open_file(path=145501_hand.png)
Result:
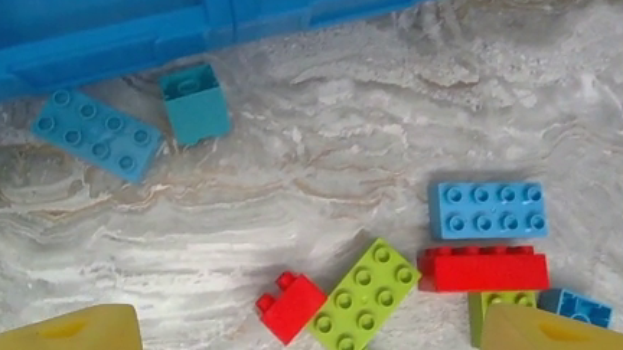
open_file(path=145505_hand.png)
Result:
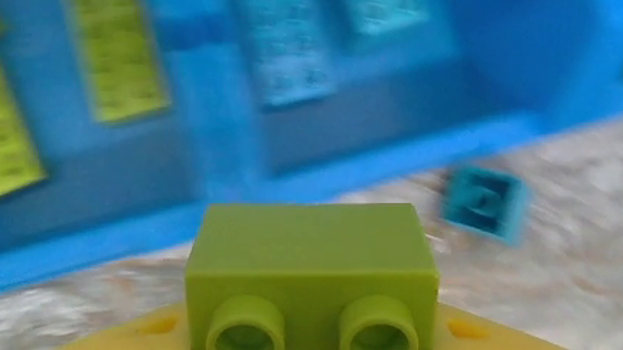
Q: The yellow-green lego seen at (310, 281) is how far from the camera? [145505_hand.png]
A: about 0.069m
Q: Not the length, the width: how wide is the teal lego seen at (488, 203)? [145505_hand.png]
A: about 0.042m
